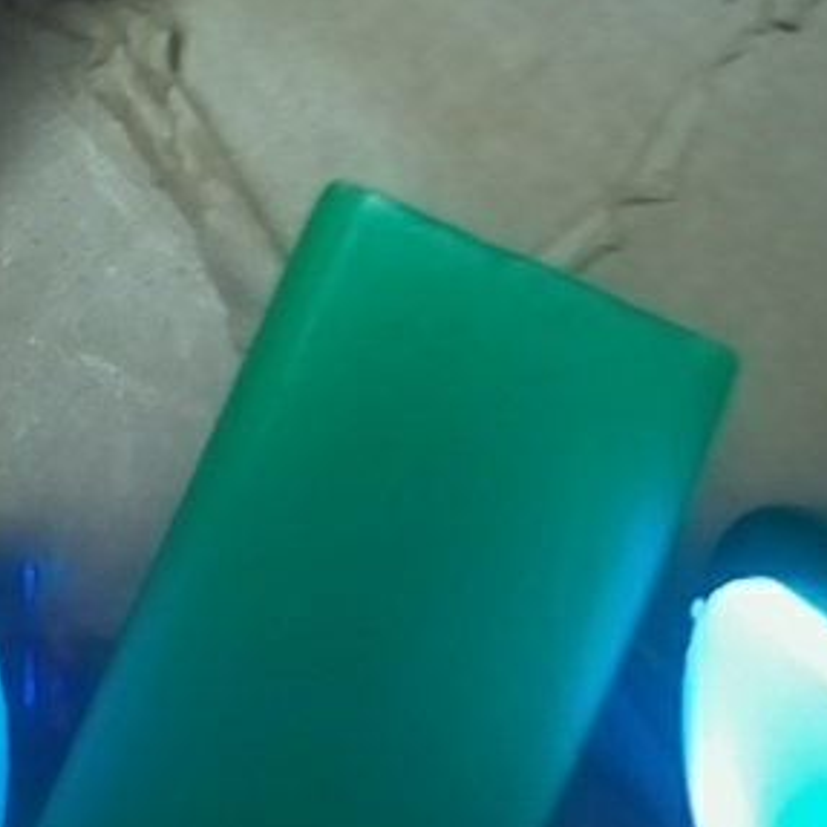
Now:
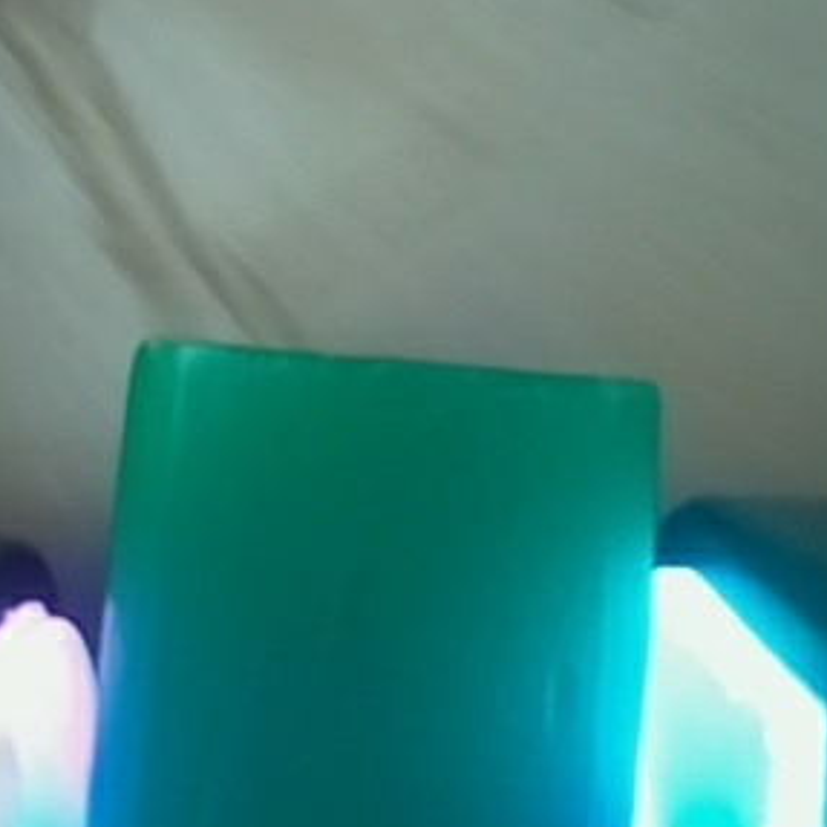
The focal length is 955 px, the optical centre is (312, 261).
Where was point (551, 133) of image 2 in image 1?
[709, 175]
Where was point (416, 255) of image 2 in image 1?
hidden
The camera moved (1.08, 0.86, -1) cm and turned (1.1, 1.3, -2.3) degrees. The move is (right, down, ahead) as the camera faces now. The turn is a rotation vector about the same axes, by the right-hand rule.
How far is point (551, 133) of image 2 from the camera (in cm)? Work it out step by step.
Match in image 1: (709, 175)
Lens distortion: small
Without the rotation = (709, 175) rotated by (-1.1, -1.3, 2.3) degrees = (686, 210)
Parallax in x = 686 - 551 = 135 px
Pixels from centre = 686 - 312 = 374 px
Depth = (focal length * move right - pixels from centre * move ahead) / parallax = (955 * 1.08 - 374 * (-1)) / 135 = (1031.4 - (-374)) / 135 = 1405.4 / 135 = 10.4 cm
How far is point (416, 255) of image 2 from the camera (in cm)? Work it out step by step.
Match in image 1: hidden, so can't triangulate
Estimated depth ~ 10.0 cm
